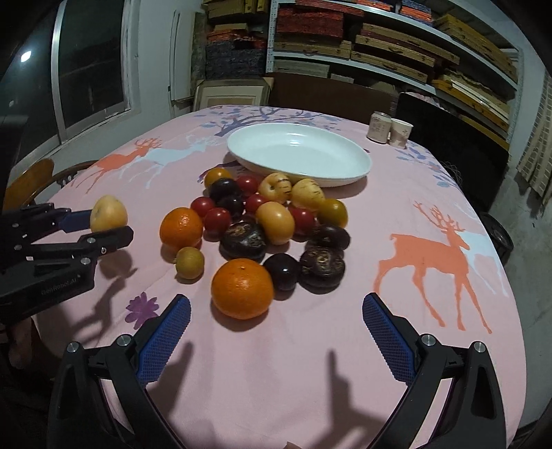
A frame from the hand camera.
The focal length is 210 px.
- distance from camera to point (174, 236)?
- 178 millimetres
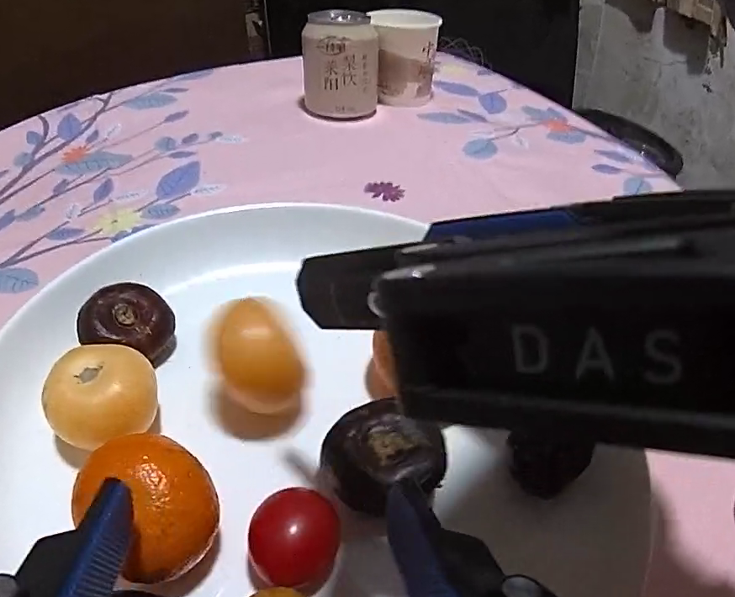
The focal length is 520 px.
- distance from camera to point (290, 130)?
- 409 millimetres
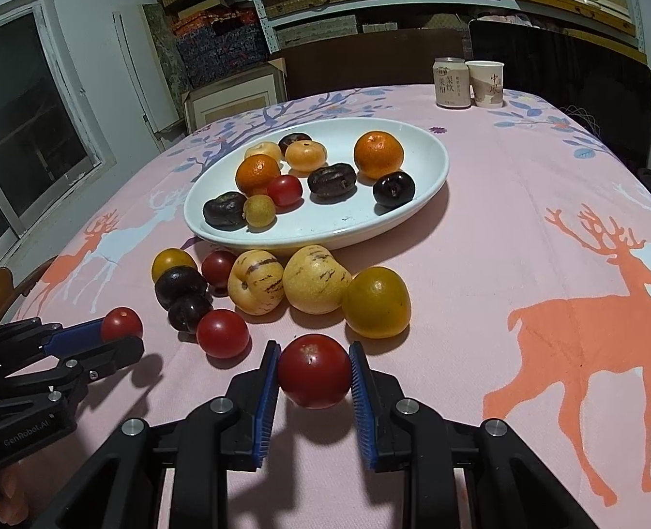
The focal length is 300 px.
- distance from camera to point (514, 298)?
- 155 millimetres
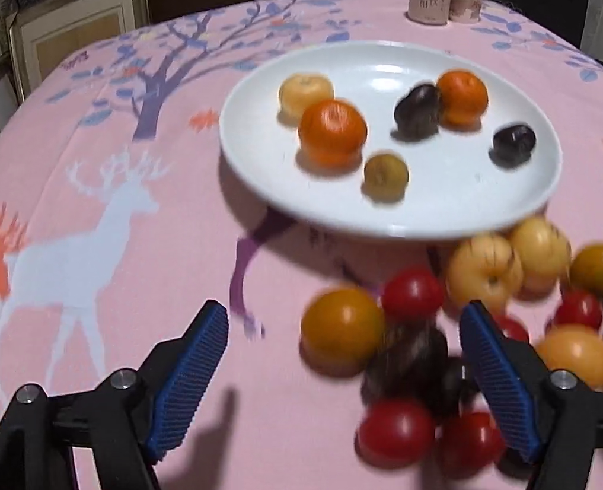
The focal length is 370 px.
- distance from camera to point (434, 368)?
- 136 millimetres
